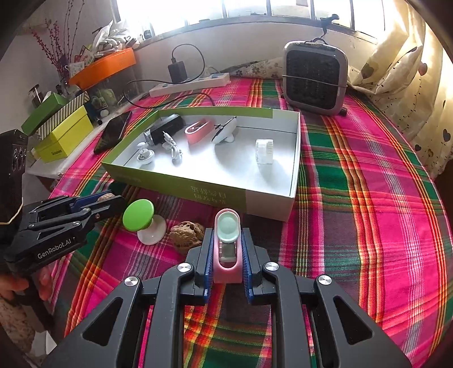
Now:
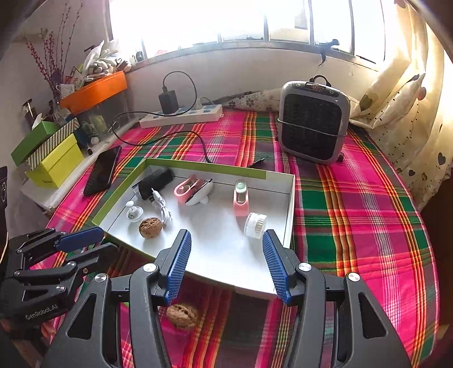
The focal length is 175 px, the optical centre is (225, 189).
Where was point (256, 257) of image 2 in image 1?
[267, 180]
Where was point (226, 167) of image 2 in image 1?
[234, 109]
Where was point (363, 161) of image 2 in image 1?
[367, 119]
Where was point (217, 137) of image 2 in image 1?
[225, 96]
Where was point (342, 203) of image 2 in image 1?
[348, 145]
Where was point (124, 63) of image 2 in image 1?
[133, 40]
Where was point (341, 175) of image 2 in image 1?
[345, 124]
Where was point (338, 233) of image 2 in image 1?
[347, 167]
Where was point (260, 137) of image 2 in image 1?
[266, 95]
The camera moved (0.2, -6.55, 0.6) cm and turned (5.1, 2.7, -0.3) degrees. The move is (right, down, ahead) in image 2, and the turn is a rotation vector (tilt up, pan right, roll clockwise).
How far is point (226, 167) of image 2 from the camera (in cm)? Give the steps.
Same point in image 1: (234, 109)
Lens distortion: too large to triangulate
Estimated depth ≈ 23.5 cm
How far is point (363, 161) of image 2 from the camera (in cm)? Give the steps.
Same point in image 1: (367, 119)
Lens distortion: too large to triangulate
Estimated depth ≈ 27.2 cm
